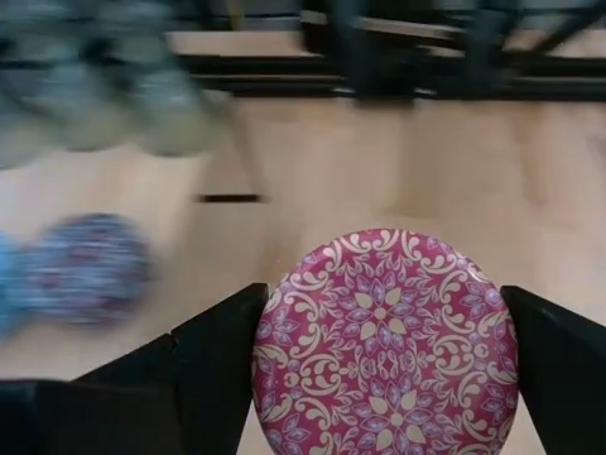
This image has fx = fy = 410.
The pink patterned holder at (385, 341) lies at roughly 92 mm from the camera.
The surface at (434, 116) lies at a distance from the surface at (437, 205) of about 156 mm.
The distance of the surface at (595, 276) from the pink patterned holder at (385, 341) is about 390 mm.
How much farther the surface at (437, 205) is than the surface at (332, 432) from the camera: 363 mm.
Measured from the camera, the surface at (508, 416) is 89 mm away.
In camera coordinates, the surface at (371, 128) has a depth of 545 mm.
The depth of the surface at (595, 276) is 373 mm.
